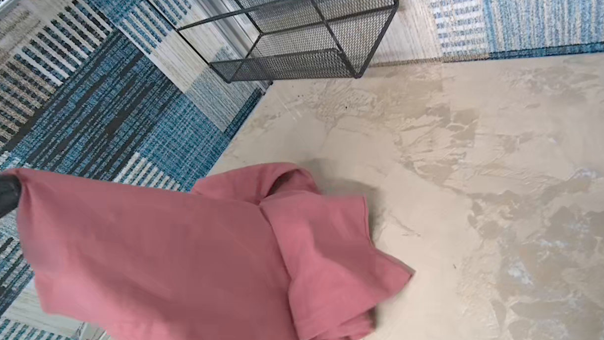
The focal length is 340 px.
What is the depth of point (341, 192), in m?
0.43
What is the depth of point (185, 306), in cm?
24.9
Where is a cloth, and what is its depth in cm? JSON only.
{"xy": [247, 267], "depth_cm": 31.2}
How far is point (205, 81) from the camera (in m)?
0.70
